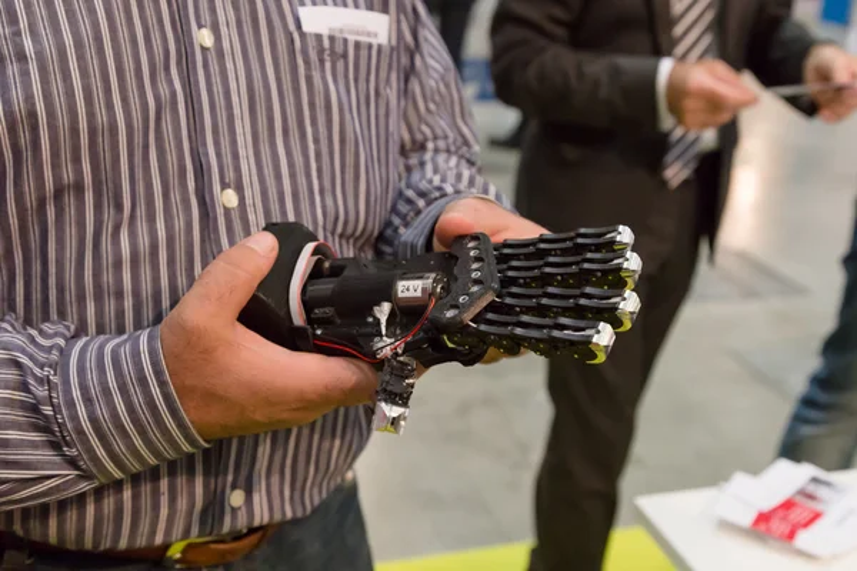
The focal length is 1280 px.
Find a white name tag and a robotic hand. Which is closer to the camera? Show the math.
White name tag: pixel (346, 23), depth ~ 100.7 cm
Robotic hand: pixel (447, 303), depth ~ 81.2 cm
Depths: 81.2 < 100.7
Answer: robotic hand
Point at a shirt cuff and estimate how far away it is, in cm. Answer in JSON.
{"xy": [122, 406], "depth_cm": 85.8}
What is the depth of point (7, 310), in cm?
91.1
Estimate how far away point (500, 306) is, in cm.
81.7
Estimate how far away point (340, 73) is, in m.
1.011
